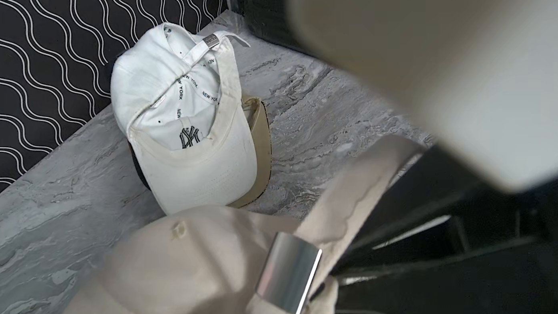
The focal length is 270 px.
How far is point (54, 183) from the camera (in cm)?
47.9
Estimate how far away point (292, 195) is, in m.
0.44
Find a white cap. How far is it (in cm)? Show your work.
Pixel: (174, 88)
Endpoints: (117, 122), (242, 112)
Size in the image = sqrt((242 - 117)^2 + (122 - 112)^2) = 125 px
Real size: about 16.7 cm
Depth = focal length * real size / size in the image = 270 * 16.7 / 125 = 36.1 cm
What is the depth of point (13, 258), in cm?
42.0
